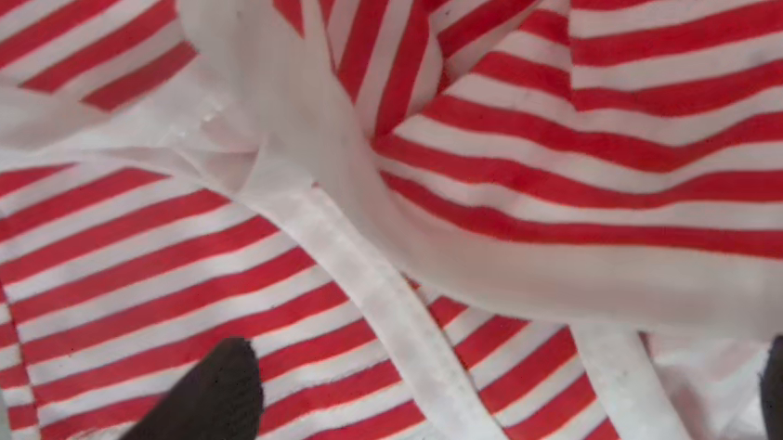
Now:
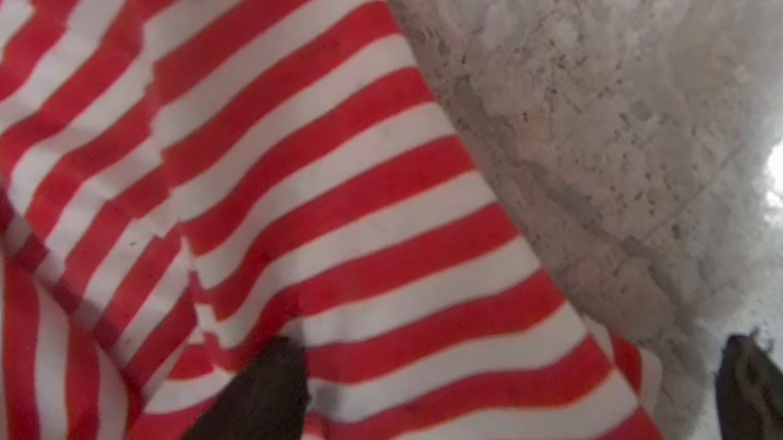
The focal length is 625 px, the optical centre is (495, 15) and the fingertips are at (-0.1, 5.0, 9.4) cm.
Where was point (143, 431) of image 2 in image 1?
[489, 63]
